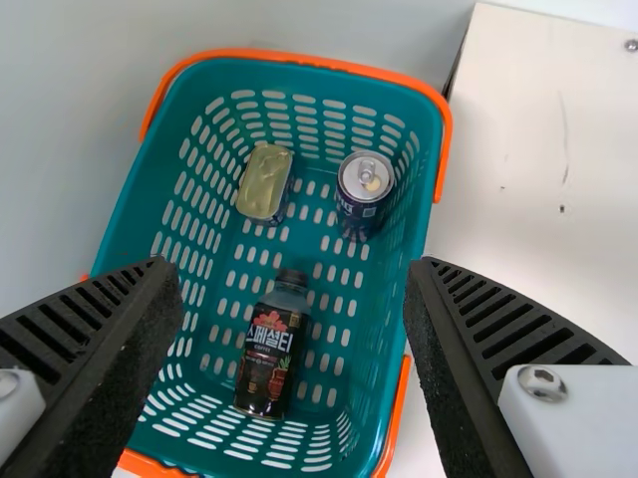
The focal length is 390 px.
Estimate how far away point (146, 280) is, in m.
0.103
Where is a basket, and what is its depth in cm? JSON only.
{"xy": [300, 62], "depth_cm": 37.9}
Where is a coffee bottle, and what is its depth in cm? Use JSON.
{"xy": [269, 358], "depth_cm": 41.3}
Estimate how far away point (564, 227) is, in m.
0.365
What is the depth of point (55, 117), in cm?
43.1
